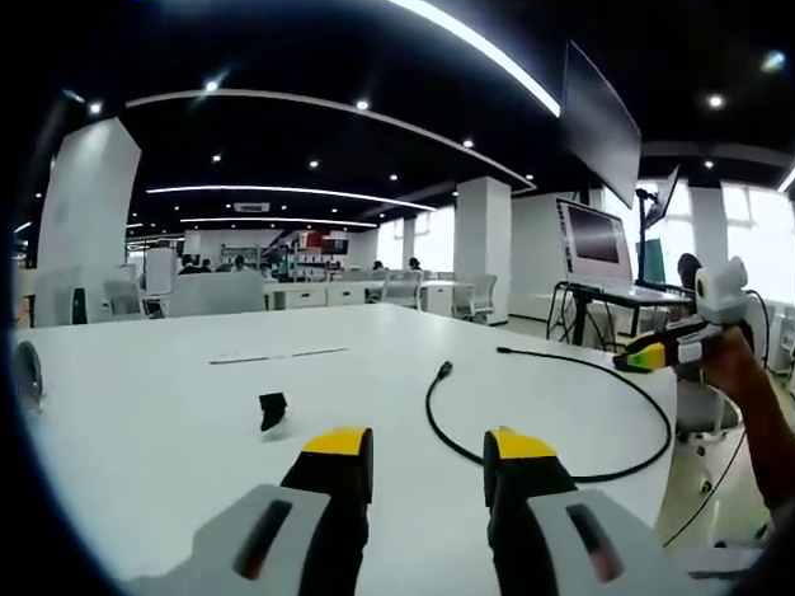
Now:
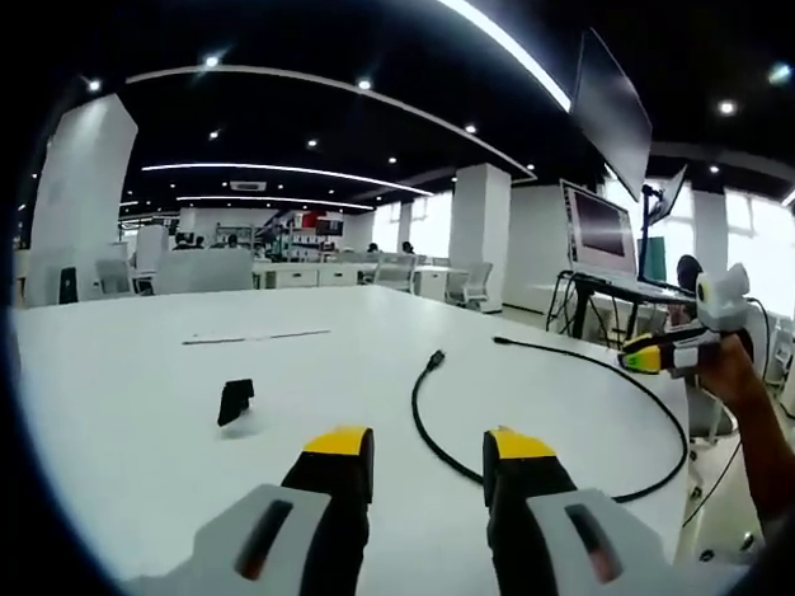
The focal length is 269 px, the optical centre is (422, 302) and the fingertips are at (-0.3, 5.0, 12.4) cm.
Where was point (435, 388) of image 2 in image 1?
[446, 394]
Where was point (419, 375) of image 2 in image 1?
[431, 383]
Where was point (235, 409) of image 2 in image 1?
[275, 417]
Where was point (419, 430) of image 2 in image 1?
[433, 428]
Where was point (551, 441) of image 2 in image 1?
[552, 441]
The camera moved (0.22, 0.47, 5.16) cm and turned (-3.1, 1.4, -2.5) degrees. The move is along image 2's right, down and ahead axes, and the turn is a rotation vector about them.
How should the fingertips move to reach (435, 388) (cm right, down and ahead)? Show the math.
Match in image 1: (446, 394)
Lens distortion: too large to triangulate
Estimated depth ≈ 30.8 cm
Right of the camera ≈ 1.5 cm
Down from the camera ≈ 10.2 cm
From the fingertips = (right, down, depth) − fingertips = (1.5, 10.2, 30.8) − (-0.3, 5.0, 12.4) = (1.8, 5.2, 18.4) cm
Between the fingers? no
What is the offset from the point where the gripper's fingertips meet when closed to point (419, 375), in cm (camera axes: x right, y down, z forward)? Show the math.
Match in image 1: (431, 383)
Lens distortion: small
Corrected for the turn = (431, 383) rotated by (3.1, -1.4, 2.5) degrees = (421, 368)
Shift in y = 368 − 375 = -7 px, too small to triangulate
Estimated depth ≈ 32.8 cm
Right of the camera ≈ -0.4 cm
Down from the camera ≈ 9.2 cm
From the fingertips = (right, down, depth) − fingertips = (-0.4, 9.2, 32.8) − (-0.3, 5.0, 12.4) = (-0.1, 4.2, 20.4) cm
Between the fingers? no
